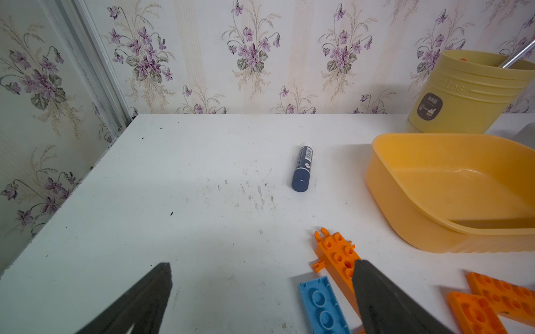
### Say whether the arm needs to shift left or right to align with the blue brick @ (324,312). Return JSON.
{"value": "right"}

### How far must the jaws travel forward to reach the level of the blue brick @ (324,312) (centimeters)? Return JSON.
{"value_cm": 3.7}

